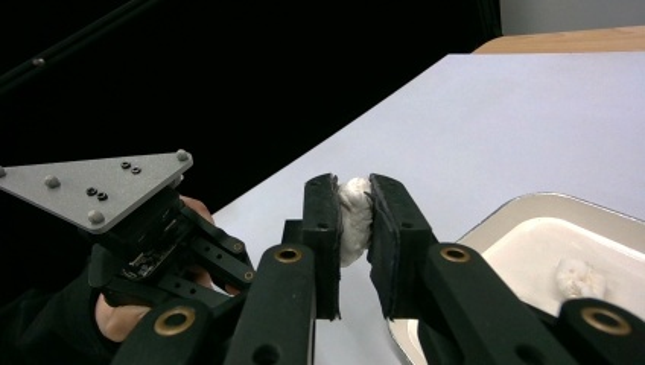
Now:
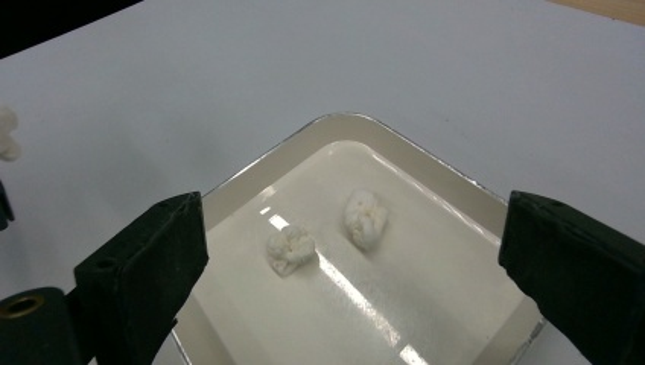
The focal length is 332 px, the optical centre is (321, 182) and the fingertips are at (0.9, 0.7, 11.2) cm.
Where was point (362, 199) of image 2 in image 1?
[573, 267]
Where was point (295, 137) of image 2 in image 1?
[492, 218]
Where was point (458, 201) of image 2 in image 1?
out of view
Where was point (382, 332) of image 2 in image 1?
out of view
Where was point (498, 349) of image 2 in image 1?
out of view
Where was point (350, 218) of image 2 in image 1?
[564, 284]
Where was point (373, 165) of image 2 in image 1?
[576, 237]
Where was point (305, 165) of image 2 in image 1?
[503, 241]
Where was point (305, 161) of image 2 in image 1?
[502, 238]
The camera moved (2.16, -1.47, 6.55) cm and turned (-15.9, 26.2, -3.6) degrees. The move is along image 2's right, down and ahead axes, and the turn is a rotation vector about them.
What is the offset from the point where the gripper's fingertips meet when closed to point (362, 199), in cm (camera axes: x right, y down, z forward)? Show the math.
In image 1: (573, 267)
Lens distortion: small
Corrected for the turn = (573, 267) rotated by (15.9, -26.2, 3.6) degrees = (379, 173)
Shift in y = 173 - 199 = -26 px
Pixels from centre = 173 - 182 = -9 px
Depth = (focal length * move down - pixels from centre * move ahead) / shift = (332 * (-1.47) - (-9) * 6.55) / (-26) = (-488.04 - (-58.95)) / (-26) = -429.09 / (-26) = 16.5 cm
Right of the camera = (x - centre x) * depth / focal length = (362 - 321) * 16.5 / 332 = 2.0 cm
Down from the camera = (y - centre y) * depth / focal length = (199 - 182) * 16.5 / 332 = 0.8 cm
Offset = (right, down, depth) - fingertips = (2.0, 0.8, 16.5) - (0.9, 0.7, 11.2) = (1.1, 0.1, 5.3) cm
Between the fingers? no
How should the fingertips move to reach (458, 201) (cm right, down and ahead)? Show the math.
In image 1: out of view, so can't triangulate
Depth by eye ~ 17.1 cm
Right of the camera = (x - centre x) * depth / focal length = (458 - 321) * 17.1 / 332 = 7.1 cm
Down from the camera = (y - centre y) * depth / focal length = (201 - 182) * 17.1 / 332 = 1.0 cm
Offset = (right, down, depth) - fingertips = (7.1, 1.0, 17.1) - (0.9, 0.7, 11.2) = (6.2, 0.3, 5.9) cm
Between the fingers? no
